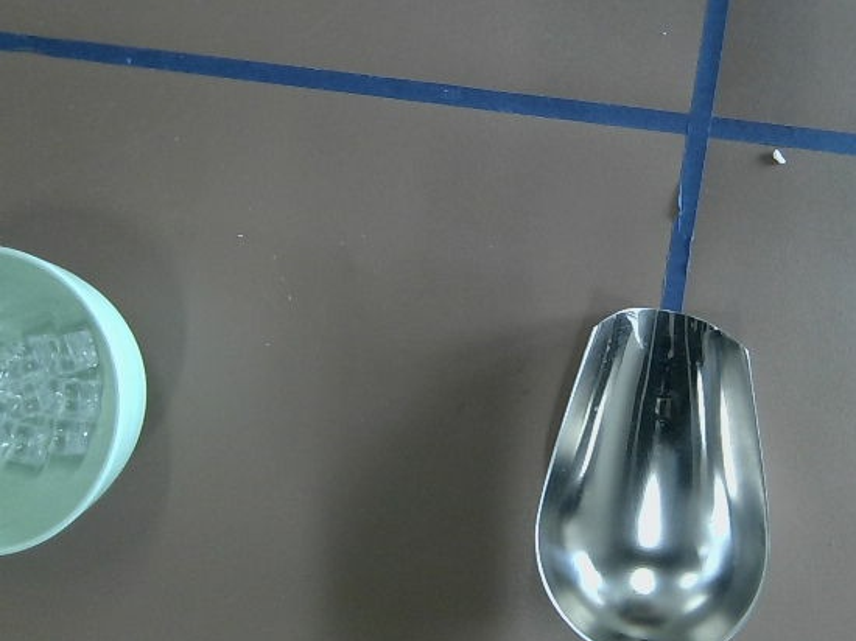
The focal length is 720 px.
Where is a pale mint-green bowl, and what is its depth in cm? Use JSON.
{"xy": [42, 500], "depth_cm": 34.0}
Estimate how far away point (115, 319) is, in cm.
35.2
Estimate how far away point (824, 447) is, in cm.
33.4
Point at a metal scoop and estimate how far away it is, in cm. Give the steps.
Pixel: (651, 523)
Edge pixels: (542, 494), (762, 481)
Apparent size = √((762 - 542)² + (494 - 481)²) = 220 px
Physical size ≈ 9.7 cm
Depth = focal length · physical size / apparent size = 720 · 9.7 / 220 = 31.7 cm
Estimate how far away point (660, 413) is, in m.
0.323
